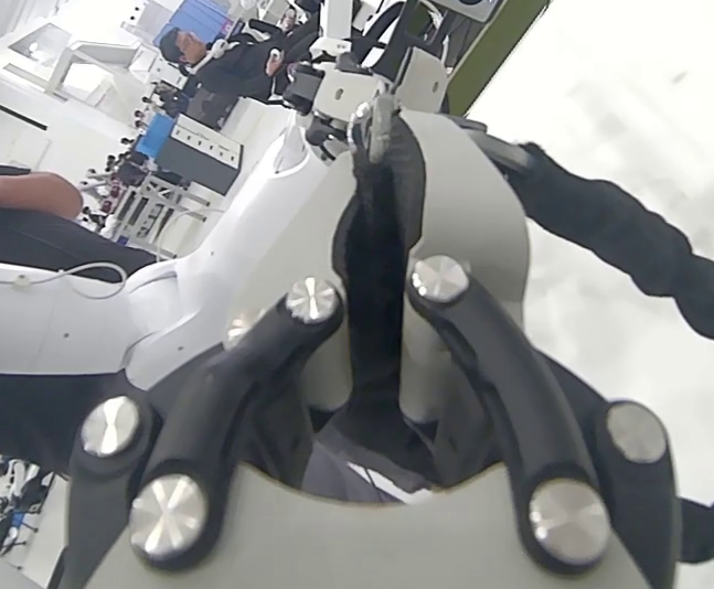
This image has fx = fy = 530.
[INFO] point [554, 111] depth value: 50 cm
[INFO] range to point [490, 259]: 10 cm
[INFO] depth of point [457, 374]: 8 cm
[INFO] depth at point [368, 170]: 11 cm
[INFO] closer to viewer point [713, 70] vs point [493, 31]: point [713, 70]
[INFO] distance point [368, 170] to point [493, 31]: 66 cm
